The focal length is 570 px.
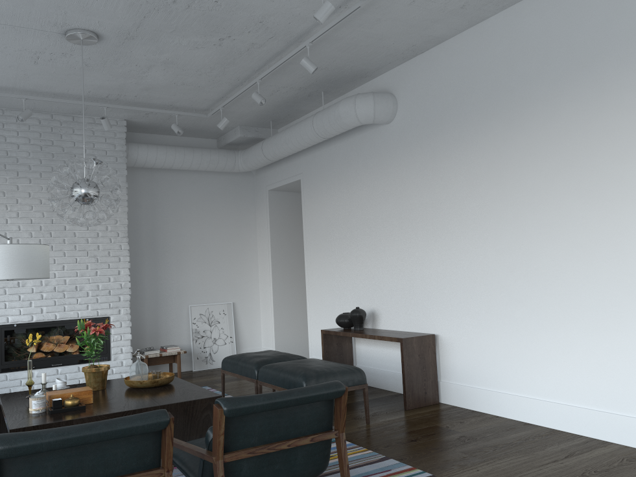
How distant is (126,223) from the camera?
6.92 m

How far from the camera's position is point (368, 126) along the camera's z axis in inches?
240

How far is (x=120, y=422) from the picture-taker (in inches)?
86.4

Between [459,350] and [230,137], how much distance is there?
4.40m

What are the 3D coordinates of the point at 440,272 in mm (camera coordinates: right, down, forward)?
(1107, 307, 5203)

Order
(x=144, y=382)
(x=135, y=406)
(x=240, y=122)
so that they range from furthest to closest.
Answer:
(x=240, y=122) → (x=144, y=382) → (x=135, y=406)

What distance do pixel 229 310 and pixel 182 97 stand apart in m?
3.15

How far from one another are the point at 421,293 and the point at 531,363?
1303mm

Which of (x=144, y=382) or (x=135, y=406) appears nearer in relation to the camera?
(x=135, y=406)

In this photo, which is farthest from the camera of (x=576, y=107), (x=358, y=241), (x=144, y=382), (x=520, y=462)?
(x=358, y=241)

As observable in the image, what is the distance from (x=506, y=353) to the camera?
458cm

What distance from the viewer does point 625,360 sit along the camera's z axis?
148 inches

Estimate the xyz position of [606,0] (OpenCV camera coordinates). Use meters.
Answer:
(1.92, -1.59, 3.83)

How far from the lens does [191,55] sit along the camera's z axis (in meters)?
5.14

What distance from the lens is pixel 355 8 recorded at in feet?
13.8

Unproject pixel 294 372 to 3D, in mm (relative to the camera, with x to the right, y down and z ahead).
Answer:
(-189, 1055, 4535)

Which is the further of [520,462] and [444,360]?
[444,360]

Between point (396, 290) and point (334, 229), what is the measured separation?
4.18 feet

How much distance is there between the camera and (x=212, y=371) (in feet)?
25.2

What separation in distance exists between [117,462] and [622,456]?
2981 millimetres

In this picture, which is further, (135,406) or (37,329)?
(37,329)

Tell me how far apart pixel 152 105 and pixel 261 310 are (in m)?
3.34

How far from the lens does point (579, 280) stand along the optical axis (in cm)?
403
